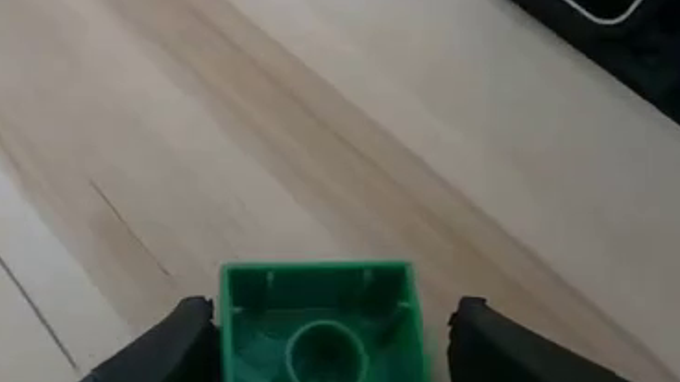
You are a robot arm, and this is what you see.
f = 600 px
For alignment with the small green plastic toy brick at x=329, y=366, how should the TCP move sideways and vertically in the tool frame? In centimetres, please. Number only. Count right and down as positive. [-0.2, 0.2]
